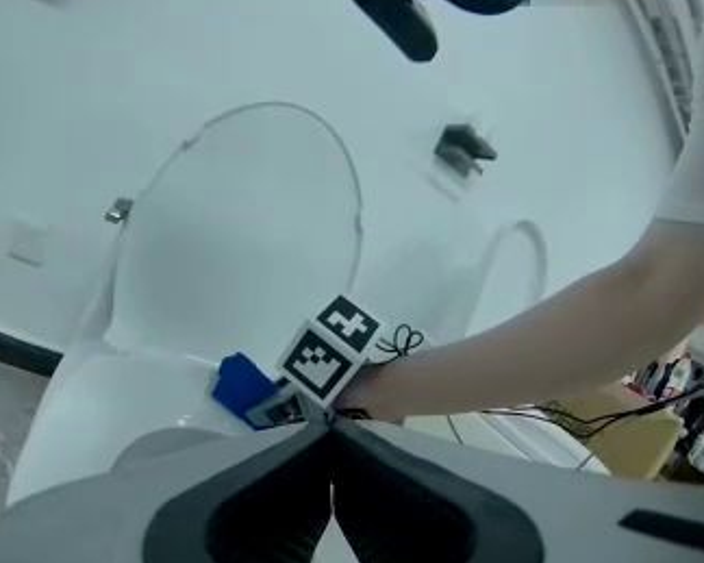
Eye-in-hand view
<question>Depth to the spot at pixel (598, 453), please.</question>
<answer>101.3 cm.</answer>
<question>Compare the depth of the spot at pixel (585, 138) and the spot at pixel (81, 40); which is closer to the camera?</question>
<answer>The spot at pixel (81, 40).</answer>
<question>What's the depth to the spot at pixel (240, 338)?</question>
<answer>47.4 cm.</answer>
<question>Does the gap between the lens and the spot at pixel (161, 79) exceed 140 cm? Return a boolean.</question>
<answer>False</answer>
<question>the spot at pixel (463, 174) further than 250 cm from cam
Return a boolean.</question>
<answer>False</answer>
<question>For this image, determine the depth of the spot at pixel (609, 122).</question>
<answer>134.6 cm.</answer>
